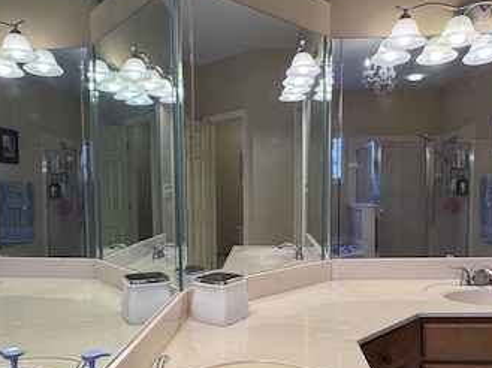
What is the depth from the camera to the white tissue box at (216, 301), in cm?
135.4
